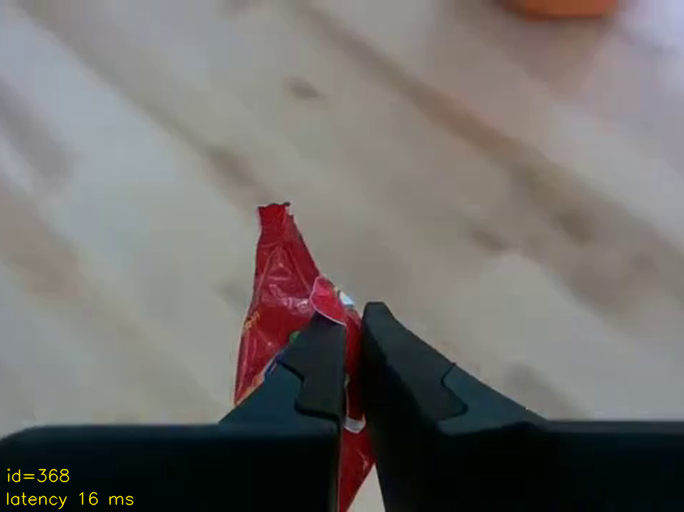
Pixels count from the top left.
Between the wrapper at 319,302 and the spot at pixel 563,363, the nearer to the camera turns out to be the wrapper at 319,302.
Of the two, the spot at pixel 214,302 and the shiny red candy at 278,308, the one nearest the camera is the shiny red candy at 278,308.
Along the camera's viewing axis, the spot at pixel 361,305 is 0.273m out.
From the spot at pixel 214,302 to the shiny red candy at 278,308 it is 0.178m.
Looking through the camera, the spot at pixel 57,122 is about 0.303m away.
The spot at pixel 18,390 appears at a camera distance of 0.283m.
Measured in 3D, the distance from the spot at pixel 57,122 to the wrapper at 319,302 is 0.290m.
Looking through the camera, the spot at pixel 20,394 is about 0.283m away.
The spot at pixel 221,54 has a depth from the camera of 0.299m.
